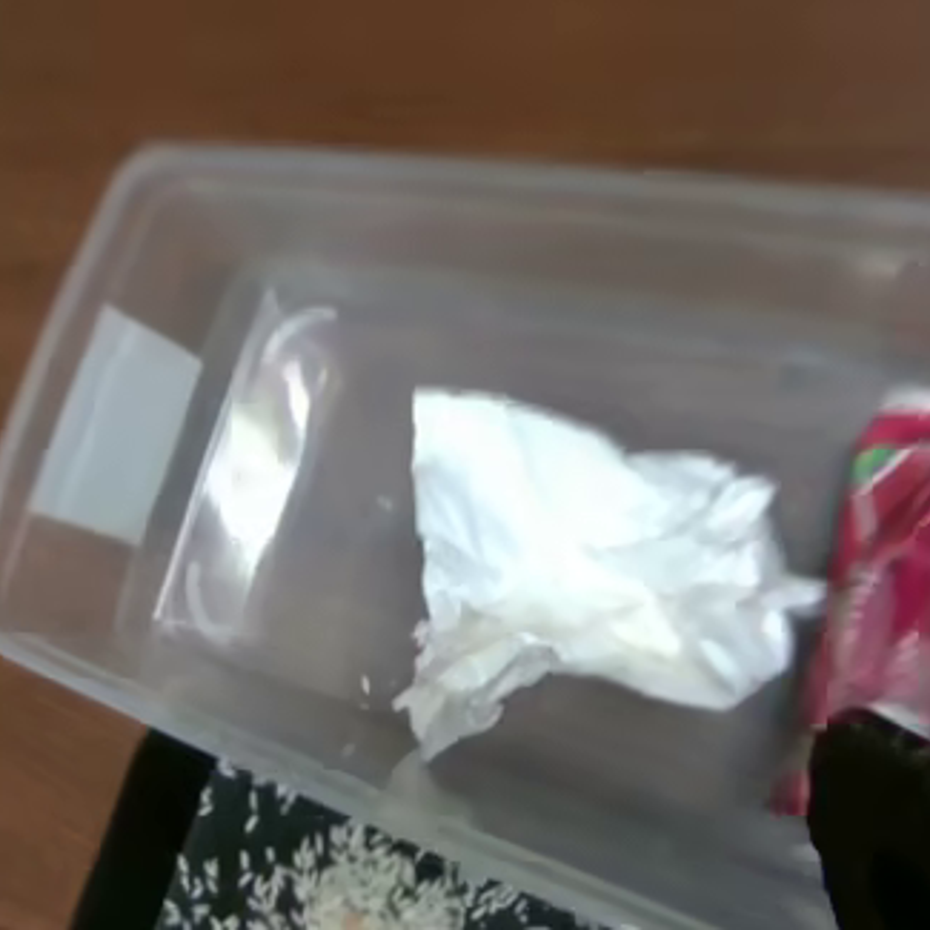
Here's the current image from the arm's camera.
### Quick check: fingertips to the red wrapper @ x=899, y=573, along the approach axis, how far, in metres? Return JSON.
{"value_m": 0.158}

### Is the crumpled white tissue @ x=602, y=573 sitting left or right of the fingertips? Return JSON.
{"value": "right"}

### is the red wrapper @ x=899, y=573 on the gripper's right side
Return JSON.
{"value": true}

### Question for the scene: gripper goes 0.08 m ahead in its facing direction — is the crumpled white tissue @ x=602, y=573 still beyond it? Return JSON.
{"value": true}

